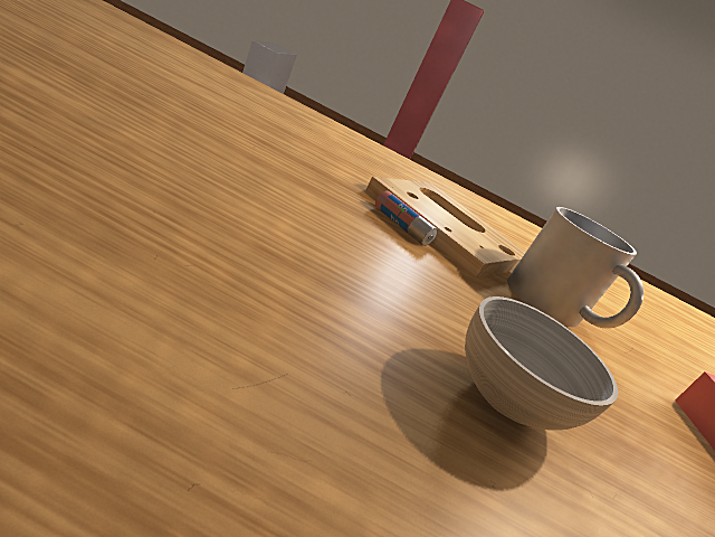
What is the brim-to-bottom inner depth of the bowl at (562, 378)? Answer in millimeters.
About 44 millimetres

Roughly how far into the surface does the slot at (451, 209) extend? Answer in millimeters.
About 10 millimetres

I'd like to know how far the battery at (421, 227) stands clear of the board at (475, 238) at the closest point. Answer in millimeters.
About 8 millimetres

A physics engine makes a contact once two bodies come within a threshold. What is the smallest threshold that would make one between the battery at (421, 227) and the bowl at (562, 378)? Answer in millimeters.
About 147 millimetres

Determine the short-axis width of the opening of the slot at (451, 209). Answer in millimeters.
About 35 millimetres

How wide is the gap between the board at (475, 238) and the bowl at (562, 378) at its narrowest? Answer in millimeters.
About 124 millimetres

